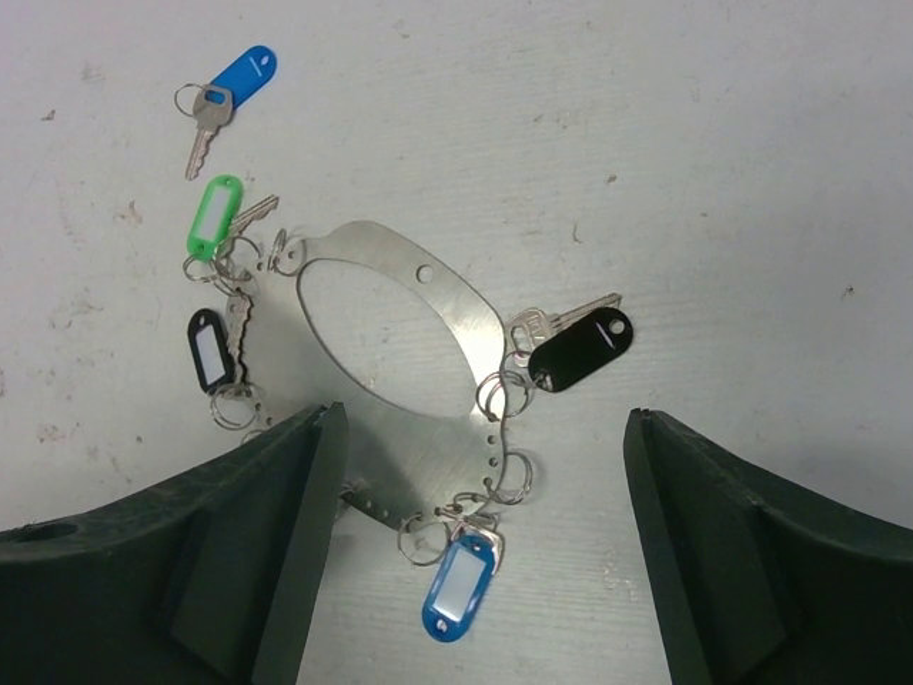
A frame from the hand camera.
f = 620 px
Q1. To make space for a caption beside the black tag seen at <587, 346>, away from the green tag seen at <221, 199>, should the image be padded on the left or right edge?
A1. right

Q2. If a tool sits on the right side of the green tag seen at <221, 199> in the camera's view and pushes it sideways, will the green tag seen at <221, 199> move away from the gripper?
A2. yes

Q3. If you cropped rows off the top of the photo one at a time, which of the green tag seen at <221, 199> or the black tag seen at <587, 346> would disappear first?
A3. the green tag

